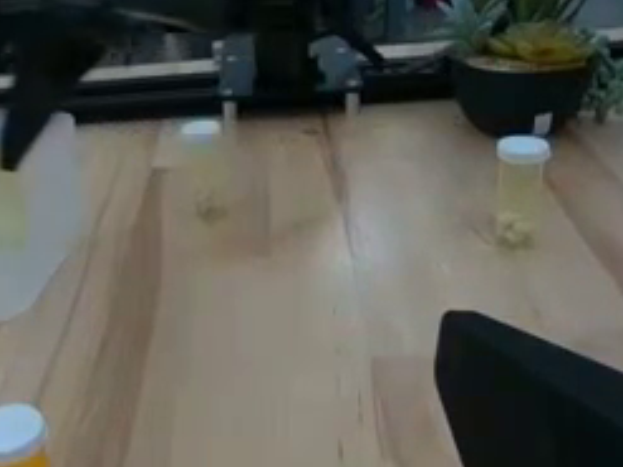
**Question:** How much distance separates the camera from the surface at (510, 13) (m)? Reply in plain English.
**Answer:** That's 0.660 m.

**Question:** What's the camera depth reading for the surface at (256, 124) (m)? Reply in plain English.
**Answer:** Around 0.710 m.

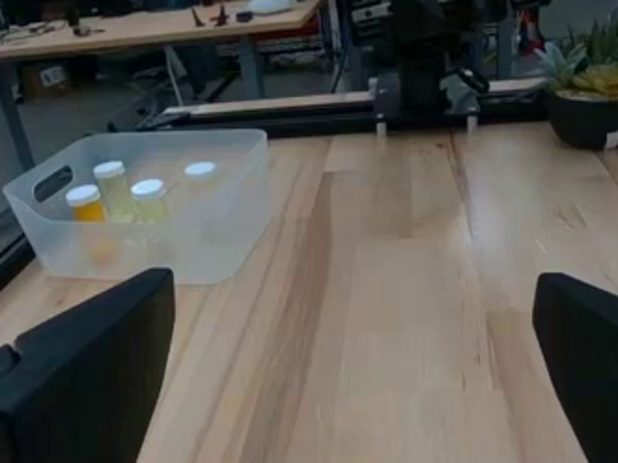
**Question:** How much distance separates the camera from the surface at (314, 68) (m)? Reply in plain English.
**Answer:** That's 3.550 m.

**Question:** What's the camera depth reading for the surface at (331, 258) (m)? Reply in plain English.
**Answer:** Around 0.489 m.

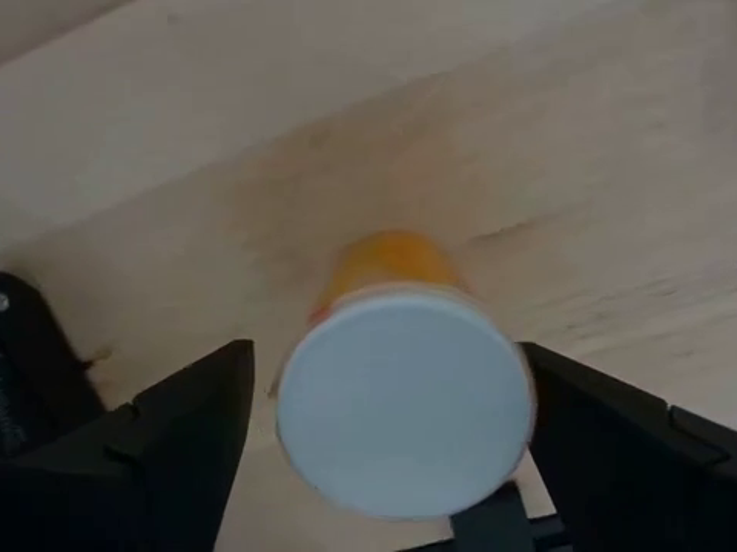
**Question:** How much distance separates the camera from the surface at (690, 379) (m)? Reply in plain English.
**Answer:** That's 0.154 m.

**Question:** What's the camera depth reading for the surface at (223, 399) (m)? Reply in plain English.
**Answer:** Around 0.084 m.

